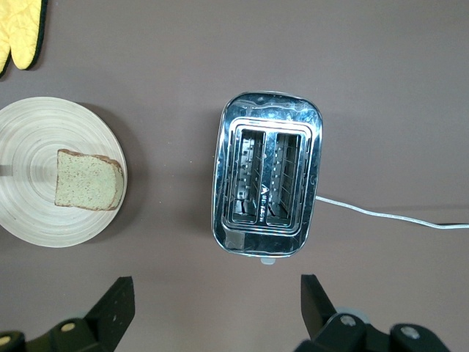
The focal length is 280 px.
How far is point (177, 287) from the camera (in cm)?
63.0
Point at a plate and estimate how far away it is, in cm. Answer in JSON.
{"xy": [38, 126], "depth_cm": 56.2}
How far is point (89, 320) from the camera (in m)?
0.113
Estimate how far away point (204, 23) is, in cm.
56.2
